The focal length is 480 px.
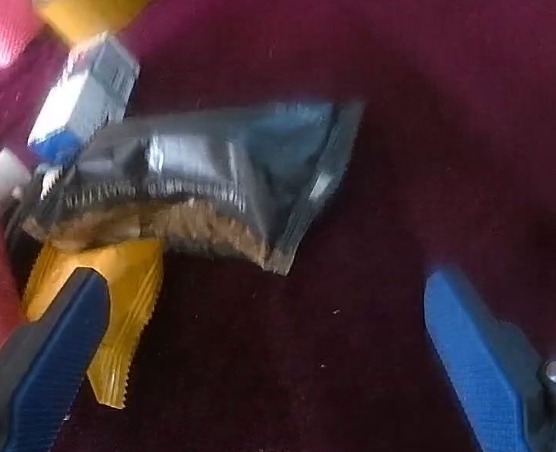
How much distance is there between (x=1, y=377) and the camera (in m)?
0.071

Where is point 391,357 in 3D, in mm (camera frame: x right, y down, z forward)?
(31, 37, 125)

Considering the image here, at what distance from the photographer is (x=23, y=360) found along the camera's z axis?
0.076 metres

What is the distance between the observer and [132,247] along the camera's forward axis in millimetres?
162

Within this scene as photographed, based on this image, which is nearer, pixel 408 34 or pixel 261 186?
pixel 261 186

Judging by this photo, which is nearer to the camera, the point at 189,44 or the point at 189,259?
the point at 189,259

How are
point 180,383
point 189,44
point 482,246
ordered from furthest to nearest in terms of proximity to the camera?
point 189,44
point 180,383
point 482,246

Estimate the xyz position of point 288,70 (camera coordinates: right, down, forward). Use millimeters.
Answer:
(5, -66, 199)

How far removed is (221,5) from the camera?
257mm

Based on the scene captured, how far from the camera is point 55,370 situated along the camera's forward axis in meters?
0.083

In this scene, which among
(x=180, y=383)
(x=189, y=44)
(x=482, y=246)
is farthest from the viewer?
(x=189, y=44)

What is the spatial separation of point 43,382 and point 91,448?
97 millimetres

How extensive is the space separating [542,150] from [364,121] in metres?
0.064

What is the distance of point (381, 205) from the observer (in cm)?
14.8

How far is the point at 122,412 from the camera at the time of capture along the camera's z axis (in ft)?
0.507

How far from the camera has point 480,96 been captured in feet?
0.481

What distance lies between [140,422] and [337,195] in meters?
0.102

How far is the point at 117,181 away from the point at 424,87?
114 mm

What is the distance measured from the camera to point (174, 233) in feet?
0.527

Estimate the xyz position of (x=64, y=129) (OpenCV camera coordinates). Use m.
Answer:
(-0.103, -0.044, 0.212)

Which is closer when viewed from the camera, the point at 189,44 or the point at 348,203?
the point at 348,203

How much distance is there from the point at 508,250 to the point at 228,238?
3.33 inches

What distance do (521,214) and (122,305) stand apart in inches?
5.00
